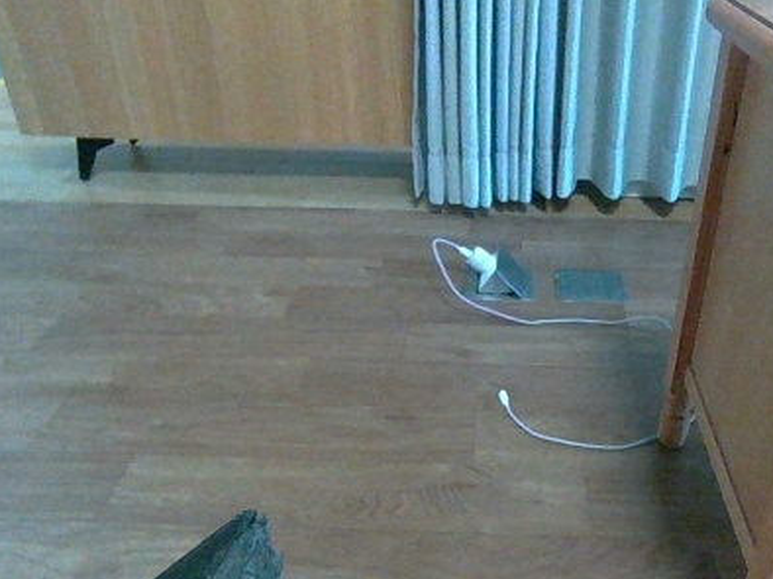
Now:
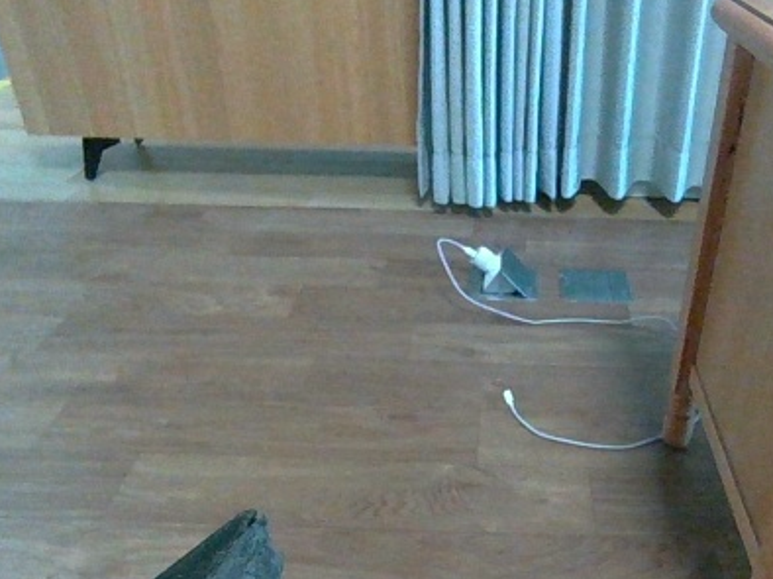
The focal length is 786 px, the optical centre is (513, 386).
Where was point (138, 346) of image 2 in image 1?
[132, 347]
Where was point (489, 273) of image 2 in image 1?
[485, 273]
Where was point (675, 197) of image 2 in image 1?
[671, 197]
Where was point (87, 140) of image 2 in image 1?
[81, 140]
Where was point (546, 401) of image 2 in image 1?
[541, 401]
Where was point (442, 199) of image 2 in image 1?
[437, 199]
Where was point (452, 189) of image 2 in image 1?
[447, 189]
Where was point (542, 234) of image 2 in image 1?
[537, 234]
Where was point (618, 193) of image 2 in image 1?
[614, 193]
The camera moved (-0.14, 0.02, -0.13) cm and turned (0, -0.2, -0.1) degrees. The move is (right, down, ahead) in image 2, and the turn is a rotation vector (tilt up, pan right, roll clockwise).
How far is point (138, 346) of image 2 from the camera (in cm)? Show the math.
Match in image 1: (132, 347)
Lens distortion: small
Without the rotation = (132, 347) rotated by (0, 0.2, 0.1) degrees = (135, 346)
Disparity in x = 135 - 138 = -3 px, too small to triangulate
Depth ≈ 110.7 cm
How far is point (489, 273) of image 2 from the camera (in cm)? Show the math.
Match in image 1: (485, 273)
Lens distortion: small
Without the rotation = (485, 273) rotated by (0, 0.2, 0.1) degrees = (488, 273)
Disparity in x = 488 - 489 = -1 px, too small to triangulate
Depth ≈ 129.0 cm
